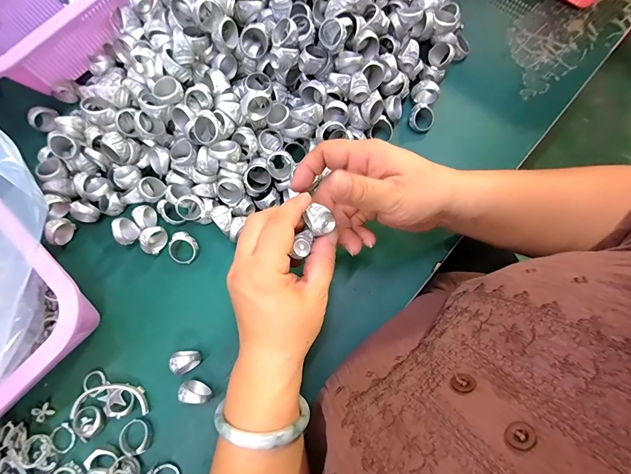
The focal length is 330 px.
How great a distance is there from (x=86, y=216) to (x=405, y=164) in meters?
0.297

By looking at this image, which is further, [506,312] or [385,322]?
[385,322]

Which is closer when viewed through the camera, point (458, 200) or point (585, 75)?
point (458, 200)

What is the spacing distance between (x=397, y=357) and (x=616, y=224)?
7.85 inches

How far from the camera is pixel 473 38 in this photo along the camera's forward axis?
1.239 feet

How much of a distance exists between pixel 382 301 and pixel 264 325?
135 millimetres

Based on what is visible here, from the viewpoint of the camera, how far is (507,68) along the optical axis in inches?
14.77

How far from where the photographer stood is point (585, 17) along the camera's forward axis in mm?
389

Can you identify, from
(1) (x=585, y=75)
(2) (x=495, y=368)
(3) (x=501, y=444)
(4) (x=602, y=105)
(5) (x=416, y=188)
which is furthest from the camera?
(4) (x=602, y=105)

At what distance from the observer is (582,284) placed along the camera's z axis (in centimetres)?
18.6

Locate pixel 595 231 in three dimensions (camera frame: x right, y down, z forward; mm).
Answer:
(222, -4, 261)

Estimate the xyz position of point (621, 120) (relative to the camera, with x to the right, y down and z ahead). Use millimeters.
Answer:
(1087, -410, 1186)

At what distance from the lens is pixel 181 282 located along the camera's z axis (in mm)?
320

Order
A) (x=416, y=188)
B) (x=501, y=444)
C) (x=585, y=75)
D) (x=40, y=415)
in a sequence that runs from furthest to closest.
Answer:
(x=585, y=75)
(x=40, y=415)
(x=416, y=188)
(x=501, y=444)

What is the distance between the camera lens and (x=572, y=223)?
0.264 metres

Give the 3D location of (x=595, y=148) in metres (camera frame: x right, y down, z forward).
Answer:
(0.976, -0.305, 1.159)

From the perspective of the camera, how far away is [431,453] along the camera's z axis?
0.531 ft

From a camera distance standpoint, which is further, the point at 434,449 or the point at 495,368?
the point at 495,368

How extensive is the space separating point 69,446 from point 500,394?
338 millimetres

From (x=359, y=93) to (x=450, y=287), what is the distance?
227 millimetres

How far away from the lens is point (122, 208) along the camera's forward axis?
1.091 ft

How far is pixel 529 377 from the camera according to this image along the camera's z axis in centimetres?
16.8

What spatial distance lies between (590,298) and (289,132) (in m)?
0.254
